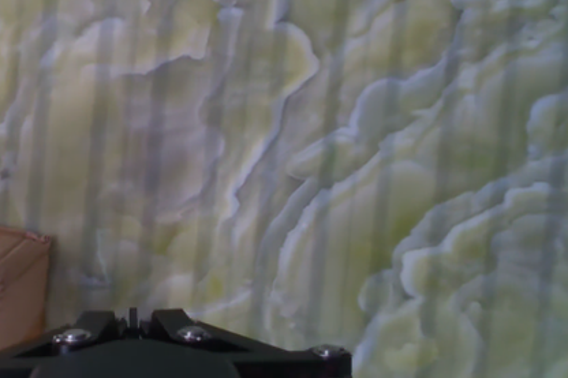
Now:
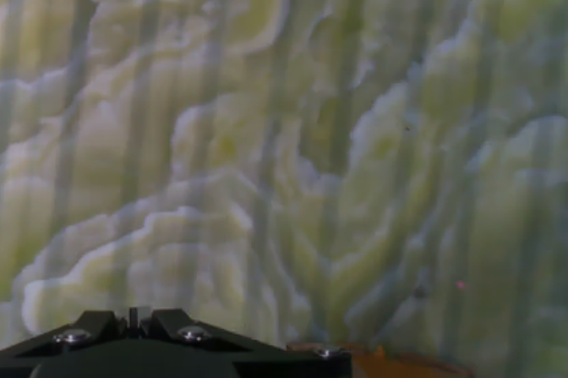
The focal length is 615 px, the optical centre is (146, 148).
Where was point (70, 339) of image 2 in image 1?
on the gripper
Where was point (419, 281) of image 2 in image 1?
[4, 164]
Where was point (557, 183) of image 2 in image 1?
[119, 75]
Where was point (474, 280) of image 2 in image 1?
[51, 161]
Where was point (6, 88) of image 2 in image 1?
out of view
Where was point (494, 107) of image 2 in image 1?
[61, 11]
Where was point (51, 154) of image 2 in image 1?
out of view
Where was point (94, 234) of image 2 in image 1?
out of view
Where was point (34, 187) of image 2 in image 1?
out of view
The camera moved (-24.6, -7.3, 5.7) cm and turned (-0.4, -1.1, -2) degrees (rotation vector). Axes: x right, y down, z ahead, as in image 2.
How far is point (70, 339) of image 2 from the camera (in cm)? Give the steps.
Match in image 1: it moves with the camera, so can't triangulate
Depth ≈ 13.1 cm
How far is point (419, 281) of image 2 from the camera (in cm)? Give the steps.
Match in image 1: (4, 164)
Lens distortion: small
Corrected for the turn = (4, 164) rotated by (0.4, 1.1, 2) degrees = (16, 155)
Parallax in x = 16 − 419 = -403 px
Pixels from centre = 16 − 146 = -130 px
Depth = (focal length × move right − pixels from centre × move ahead) ÷ parallax = (615 × (-24.6) − (-130) × 5.7) ÷ (-403) = (-15129 − (-741)) ÷ (-403) = -14388 ÷ (-403) = 35.7 cm
